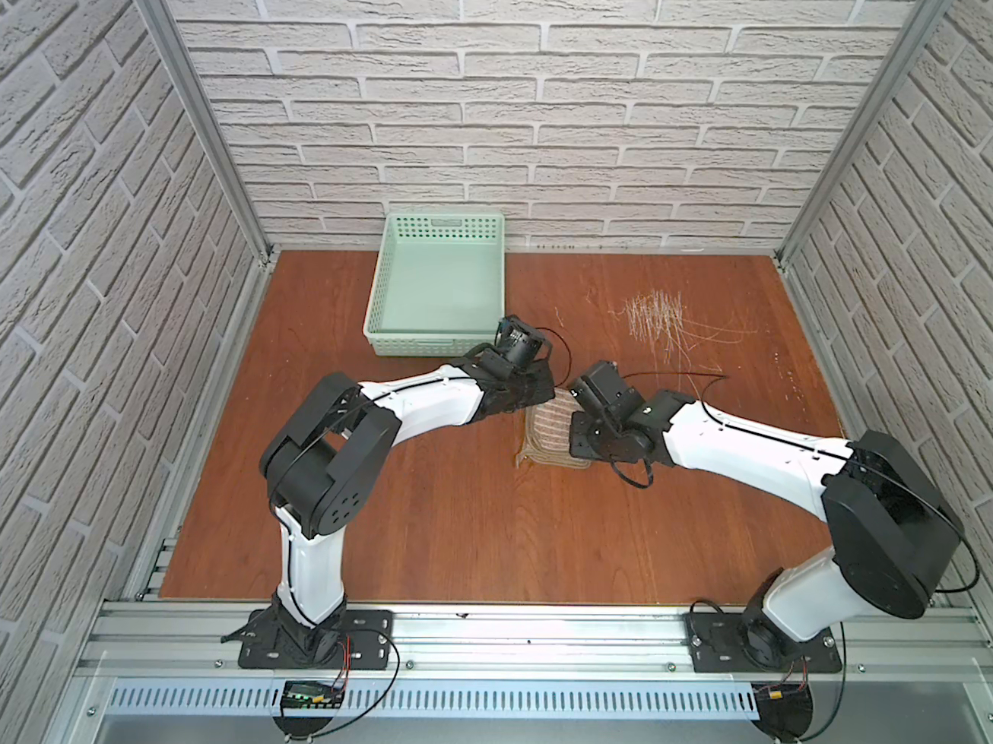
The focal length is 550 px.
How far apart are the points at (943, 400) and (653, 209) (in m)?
0.603
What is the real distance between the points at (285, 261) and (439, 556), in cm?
72.8
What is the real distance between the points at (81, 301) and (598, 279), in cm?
89.7
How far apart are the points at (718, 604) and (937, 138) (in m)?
0.773
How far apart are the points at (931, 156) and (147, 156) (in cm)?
122.4
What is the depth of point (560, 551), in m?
0.836
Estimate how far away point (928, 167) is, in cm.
86.6
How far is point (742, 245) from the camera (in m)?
1.266
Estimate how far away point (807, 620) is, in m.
0.603
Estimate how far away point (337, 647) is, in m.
0.737
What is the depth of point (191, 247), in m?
0.990
